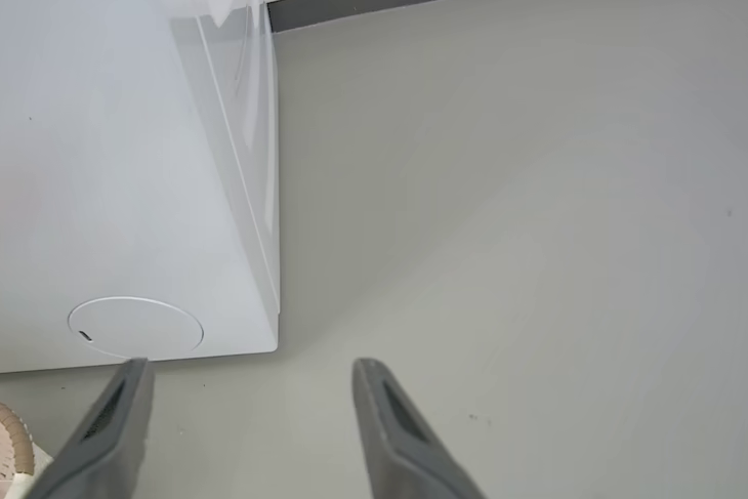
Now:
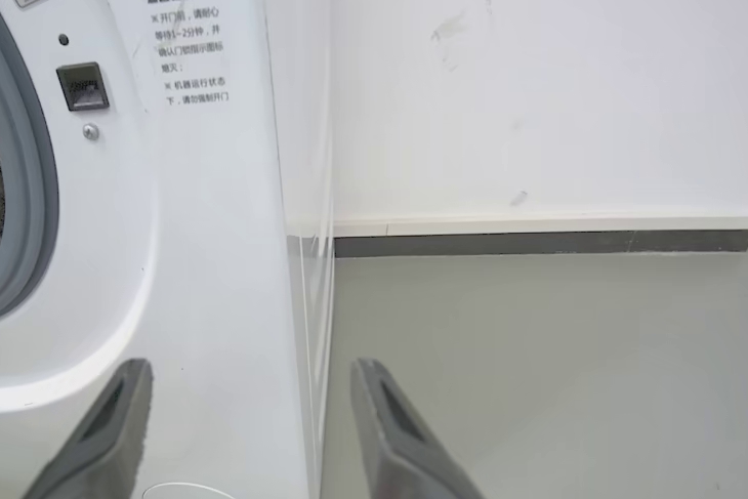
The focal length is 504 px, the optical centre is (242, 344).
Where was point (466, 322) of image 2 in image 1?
[433, 78]
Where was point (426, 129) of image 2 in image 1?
out of view
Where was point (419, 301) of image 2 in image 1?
[376, 64]
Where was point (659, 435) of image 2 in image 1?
[660, 169]
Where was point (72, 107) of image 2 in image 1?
out of view
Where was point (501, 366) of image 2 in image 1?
[476, 121]
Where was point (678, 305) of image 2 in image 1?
[680, 20]
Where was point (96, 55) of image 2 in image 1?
out of view
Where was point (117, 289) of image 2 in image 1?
out of view
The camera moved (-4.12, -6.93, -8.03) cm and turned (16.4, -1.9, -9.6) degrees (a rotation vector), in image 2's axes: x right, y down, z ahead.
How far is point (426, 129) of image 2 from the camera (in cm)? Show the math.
Match in image 1: out of view, so can't triangulate
Depth by eye ≈ 78.6 cm
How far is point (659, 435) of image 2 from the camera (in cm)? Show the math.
Match in image 1: (660, 169)
Lens distortion: too large to triangulate
Depth by eye ≈ 58.7 cm
